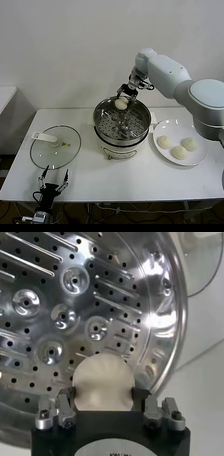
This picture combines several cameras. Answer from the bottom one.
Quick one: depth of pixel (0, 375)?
24.7 cm
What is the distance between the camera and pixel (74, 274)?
27.0 cm
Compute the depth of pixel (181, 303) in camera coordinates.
27.5 cm
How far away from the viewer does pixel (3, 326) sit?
24.1 cm
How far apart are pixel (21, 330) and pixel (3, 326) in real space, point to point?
2.2 cm
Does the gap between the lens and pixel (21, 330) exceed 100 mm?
yes
